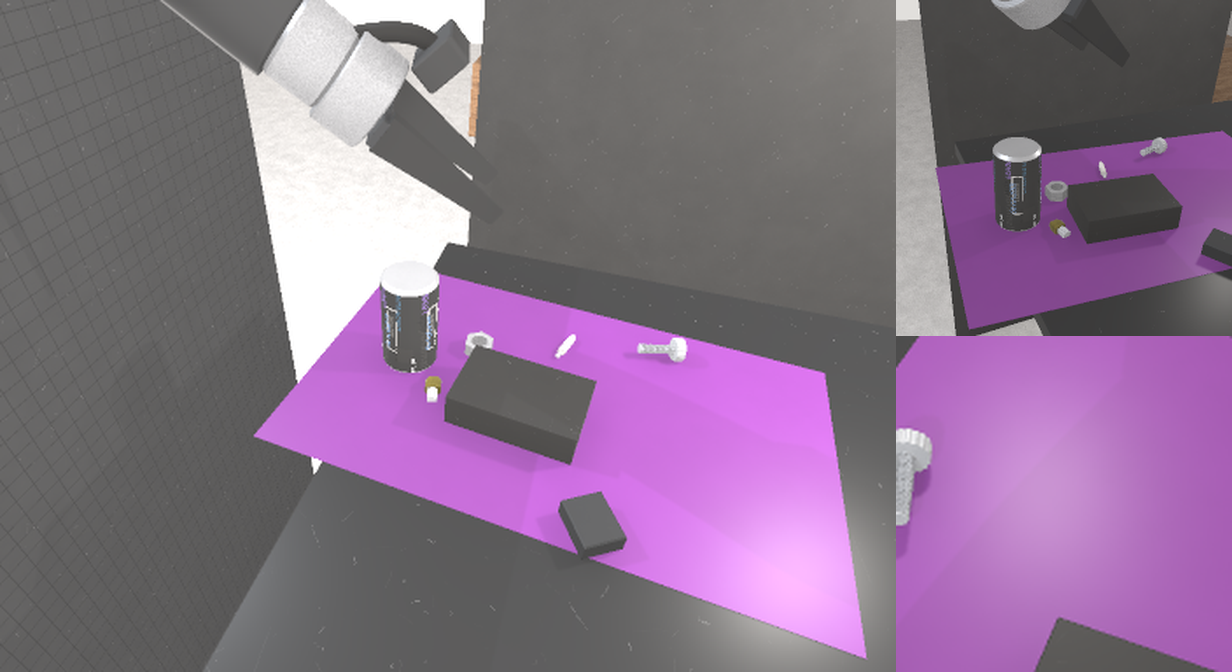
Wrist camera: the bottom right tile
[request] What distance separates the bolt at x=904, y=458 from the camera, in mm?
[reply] approx. 442 mm
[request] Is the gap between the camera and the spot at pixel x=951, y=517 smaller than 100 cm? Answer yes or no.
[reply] yes
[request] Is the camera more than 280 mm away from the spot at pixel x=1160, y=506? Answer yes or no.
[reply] yes
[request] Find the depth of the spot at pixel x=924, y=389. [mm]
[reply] approx. 503 mm
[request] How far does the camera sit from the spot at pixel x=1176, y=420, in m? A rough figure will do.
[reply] approx. 0.48 m
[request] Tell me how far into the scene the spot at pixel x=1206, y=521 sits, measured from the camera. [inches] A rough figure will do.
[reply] approx. 17 in
